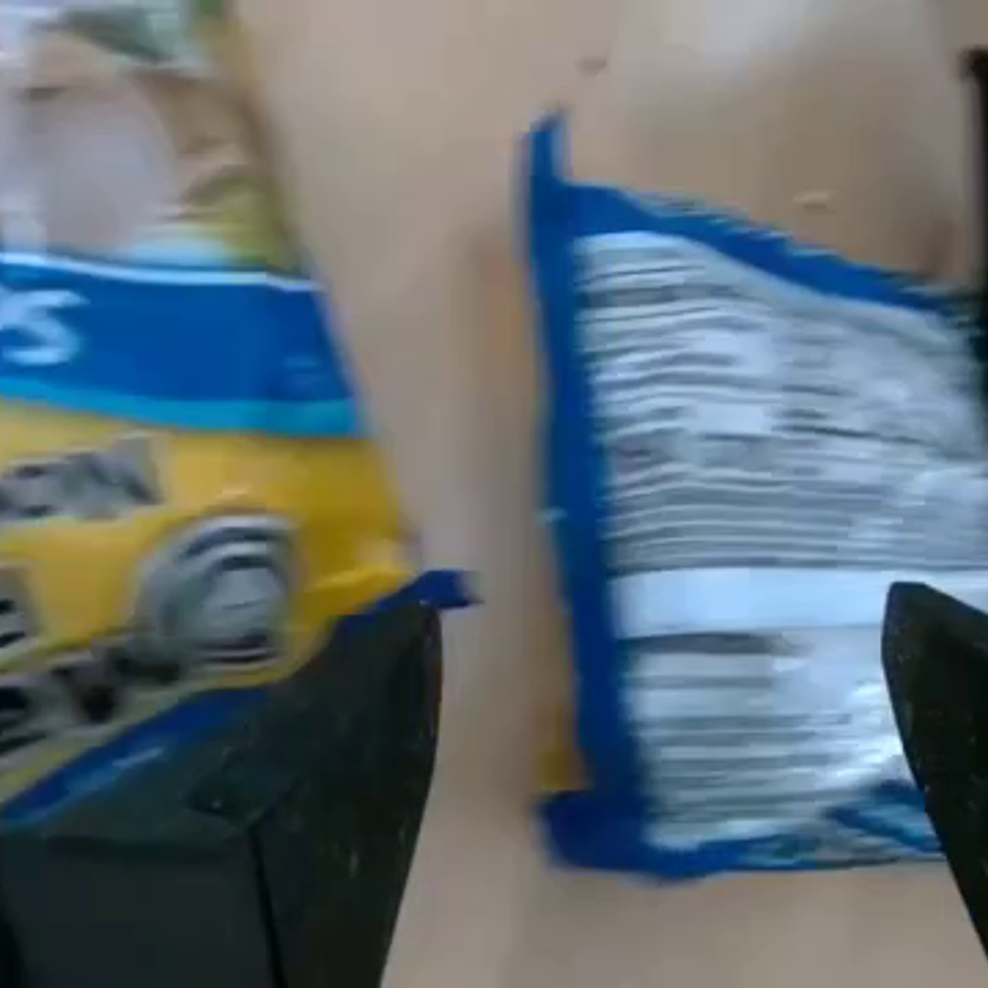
What forward advance puts the fingertips level with the blue packet at pixel (x=821, y=553)? Give it in centimeters. A rough figure will do.
5 cm.

Do you need to move left to be aligned with the blue packet at pixel (x=821, y=553)? Reply YES or NO.
NO

